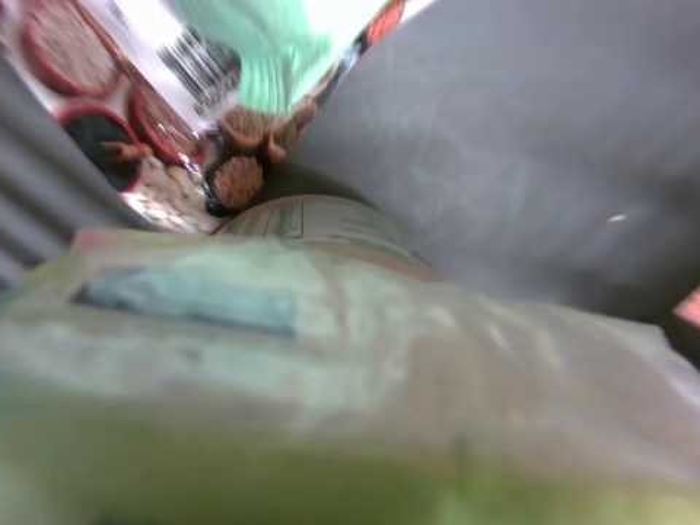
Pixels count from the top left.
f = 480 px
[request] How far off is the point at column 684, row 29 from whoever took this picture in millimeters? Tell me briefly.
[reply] Approximately 132 mm.
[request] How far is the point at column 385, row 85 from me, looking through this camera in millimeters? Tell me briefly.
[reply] Approximately 128 mm.
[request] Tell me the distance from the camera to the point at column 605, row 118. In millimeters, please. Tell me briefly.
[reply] That's 137 mm.
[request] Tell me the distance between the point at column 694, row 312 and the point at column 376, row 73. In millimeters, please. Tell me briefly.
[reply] That's roughly 108 mm.
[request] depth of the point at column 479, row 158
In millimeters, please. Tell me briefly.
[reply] Maybe 137 mm.
